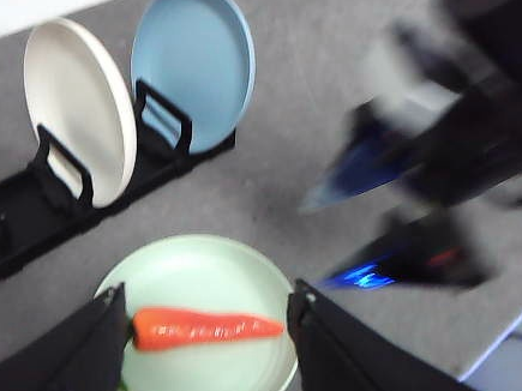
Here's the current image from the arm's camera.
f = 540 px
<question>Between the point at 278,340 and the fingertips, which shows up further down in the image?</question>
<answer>the point at 278,340</answer>
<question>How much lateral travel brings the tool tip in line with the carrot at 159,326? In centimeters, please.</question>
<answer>4.6 to the left</answer>
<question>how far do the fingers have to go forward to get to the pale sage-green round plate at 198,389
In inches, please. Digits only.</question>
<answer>11.1</answer>
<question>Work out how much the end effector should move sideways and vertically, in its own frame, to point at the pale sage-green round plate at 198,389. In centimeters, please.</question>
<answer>1.0 to the left, 26.8 down</answer>
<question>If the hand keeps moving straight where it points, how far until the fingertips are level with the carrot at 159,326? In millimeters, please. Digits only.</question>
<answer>309</answer>
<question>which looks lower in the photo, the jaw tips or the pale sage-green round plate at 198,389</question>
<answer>the pale sage-green round plate at 198,389</answer>
